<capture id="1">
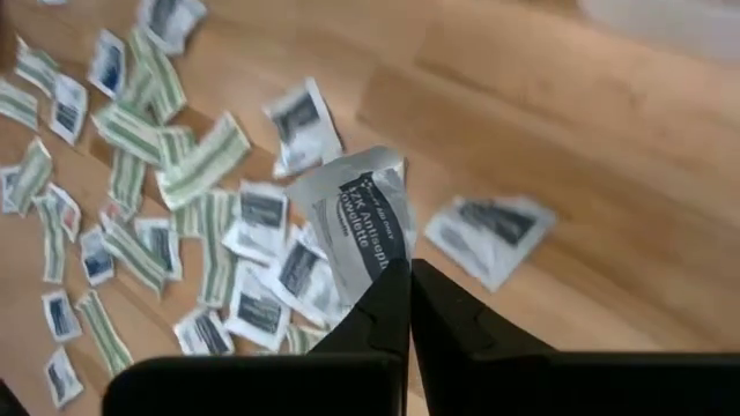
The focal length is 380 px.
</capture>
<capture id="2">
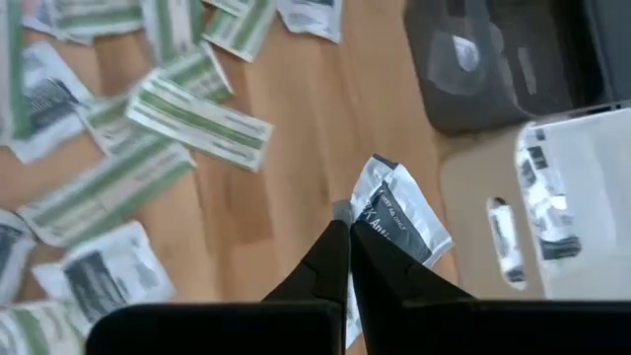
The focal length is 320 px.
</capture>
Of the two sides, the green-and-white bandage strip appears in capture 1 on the left.
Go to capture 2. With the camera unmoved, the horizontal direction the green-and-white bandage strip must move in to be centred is right.
